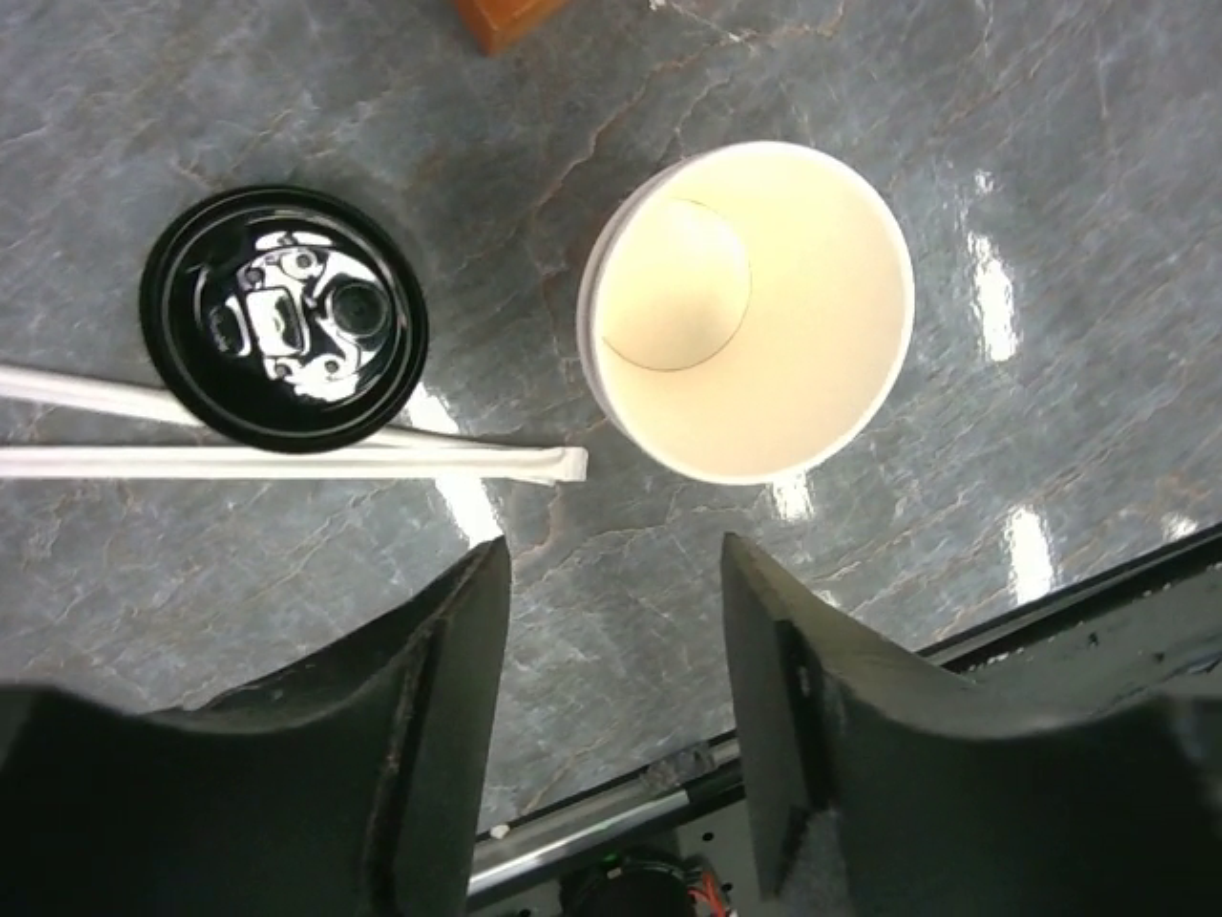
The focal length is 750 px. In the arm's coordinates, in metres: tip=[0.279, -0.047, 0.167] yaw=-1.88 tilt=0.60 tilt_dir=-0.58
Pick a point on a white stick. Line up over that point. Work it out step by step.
White stick: pixel (48, 463)
Where the gripper would land: (547, 391)
Offset right in the picture ≈ -0.181 m
Offset up in the picture ≈ -0.016 m
Picture right, in the arm's axes = (cos(yaw), sin(yaw)) = (cos(-1.88), sin(-1.88)) = (-0.304, -0.953)
Picture up, in the arm's axes = (-sin(yaw), cos(yaw)) = (0.953, -0.304)
Move = offset right × picture right + offset up × picture up = -0.181 × (-0.304, -0.953) + (-0.016) × (0.953, -0.304) = (0.040, 0.177) m
New position = tip + move = (0.279, -0.047) + (0.040, 0.177) = (0.319, 0.130) m
Distance to move = √(0.040² + 0.177²) = 0.181 m
Lined up before the move (within 0.02 m)? 0.181 ≥ 0.02, so no
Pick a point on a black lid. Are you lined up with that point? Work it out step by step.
Black lid: pixel (281, 306)
Where the gripper would land: (547, 391)
Offset right in the picture ≈ -0.093 m
Offset up in the picture ≈ 0.036 m
Picture right, in the arm's axes = (cos(yaw), sin(yaw)) = (cos(-1.88), sin(-1.88)) = (-0.304, -0.953)
Picture up, in the arm's axes = (-sin(yaw), cos(yaw)) = (0.953, -0.304)
Move = offset right × picture right + offset up × picture up = -0.093 × (-0.304, -0.953) + 0.036 × (0.953, -0.304) = (0.063, 0.078) m
New position = tip + move = (0.279, -0.047) + (0.063, 0.078) = (0.342, 0.031) m
Distance to move = √(0.063² + 0.078²) = 0.100 m
Lined up (within 0.02 m)? 0.100 ≥ 0.02, so no
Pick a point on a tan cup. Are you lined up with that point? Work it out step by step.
Tan cup: pixel (745, 304)
Where the gripper would land: (547, 391)
Offset right in the picture ≈ 0.076 m
Offset up in the picture ≈ 0.033 m
Picture right, in the arm's axes = (cos(yaw), sin(yaw)) = (cos(-1.88), sin(-1.88)) = (-0.304, -0.953)
Picture up, in the arm's axes = (-sin(yaw), cos(yaw)) = (0.953, -0.304)
Move = offset right × picture right + offset up × picture up = 0.076 × (-0.304, -0.953) + 0.033 × (0.953, -0.304) = (0.008, -0.082) m
New position = tip + move = (0.279, -0.047) + (0.008, -0.082) = (0.287, -0.129) m
Distance to move = √(0.008² + (-0.082)²) = 0.082 m
Lined up (within 0.02 m)? 0.082 ≥ 0.02, so no
